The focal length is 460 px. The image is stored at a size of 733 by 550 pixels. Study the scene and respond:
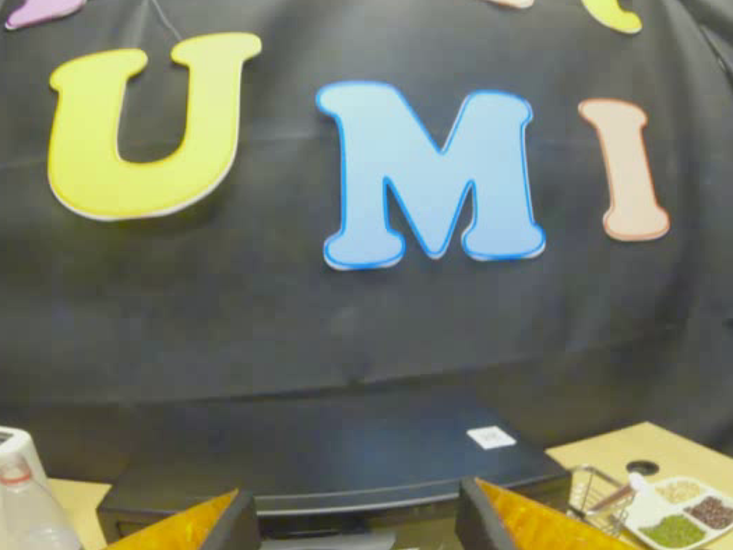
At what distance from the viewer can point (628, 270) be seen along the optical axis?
750 mm

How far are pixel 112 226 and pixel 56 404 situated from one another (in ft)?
1.091

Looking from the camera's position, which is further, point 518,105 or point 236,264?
point 518,105

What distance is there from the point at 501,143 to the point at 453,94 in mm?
126

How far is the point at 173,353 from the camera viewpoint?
59.6 cm

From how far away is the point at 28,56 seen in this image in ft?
1.795

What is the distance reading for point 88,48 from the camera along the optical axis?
574 mm

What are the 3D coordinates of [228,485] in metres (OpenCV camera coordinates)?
(-0.101, 0.176, 0.285)

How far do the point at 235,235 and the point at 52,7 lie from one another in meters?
0.705

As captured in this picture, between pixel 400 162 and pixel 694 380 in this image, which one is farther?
pixel 694 380

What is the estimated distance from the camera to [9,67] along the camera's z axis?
53.7 centimetres

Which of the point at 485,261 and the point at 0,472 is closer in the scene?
the point at 0,472

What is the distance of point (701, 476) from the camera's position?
1.539ft

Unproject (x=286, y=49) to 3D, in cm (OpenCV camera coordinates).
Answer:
(-12.4, -41.8, 63.5)

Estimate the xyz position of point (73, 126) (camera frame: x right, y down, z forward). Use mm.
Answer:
(-458, -274, 561)

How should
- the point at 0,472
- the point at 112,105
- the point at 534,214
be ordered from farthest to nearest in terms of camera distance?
the point at 534,214, the point at 112,105, the point at 0,472

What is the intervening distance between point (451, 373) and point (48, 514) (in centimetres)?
58.3

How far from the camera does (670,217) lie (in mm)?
784

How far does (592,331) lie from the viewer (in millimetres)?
730

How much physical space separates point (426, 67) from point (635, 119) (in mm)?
478

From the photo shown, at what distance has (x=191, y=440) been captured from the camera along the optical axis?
0.365 meters

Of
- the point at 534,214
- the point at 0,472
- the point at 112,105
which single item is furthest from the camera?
the point at 534,214

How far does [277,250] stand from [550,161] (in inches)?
19.74
